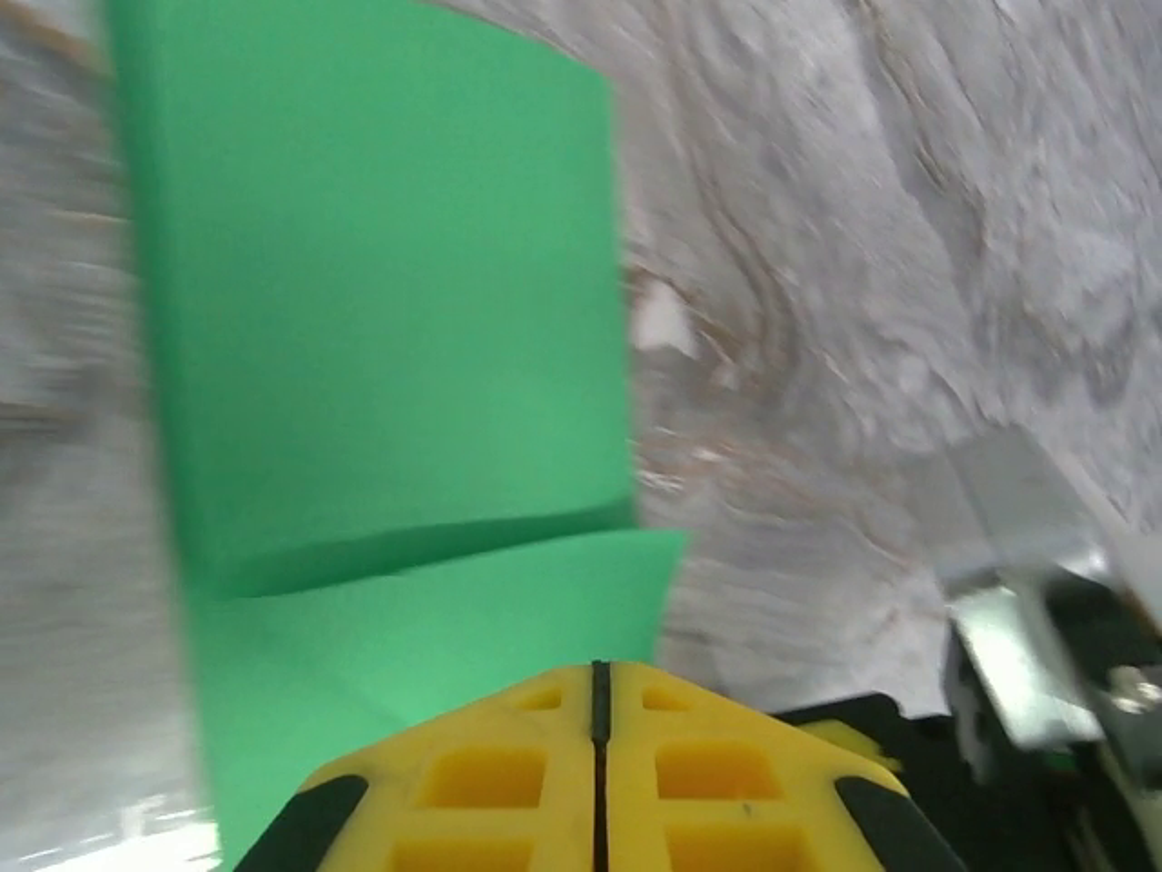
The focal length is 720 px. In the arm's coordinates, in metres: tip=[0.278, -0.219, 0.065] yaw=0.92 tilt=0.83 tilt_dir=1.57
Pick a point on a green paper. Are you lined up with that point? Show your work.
Green paper: pixel (316, 673)
Spot straight below the gripper: (410, 628)
Error right in the image ≈ -0.018 m
Error up in the image ≈ -0.005 m
Image right, in the arm's axes = (cos(yaw), sin(yaw)) = (cos(0.92), sin(0.92)) = (0.606, 0.796)
Image up, in the arm's axes = (-sin(yaw), cos(yaw)) = (-0.796, 0.606)
Move = error right × image right + error up × image up = -0.018 × (0.606, 0.796) + (-0.005) × (-0.796, 0.606) = (-0.007, -0.017) m
Goal = tip + move = (0.278, -0.219) + (-0.007, -0.017) = (0.271, -0.236) m
Distance to move = √((-0.007)² + (-0.017)²) = 0.018 m
Lined up (within 0.02 m)? 0.018 < 0.02, so yes
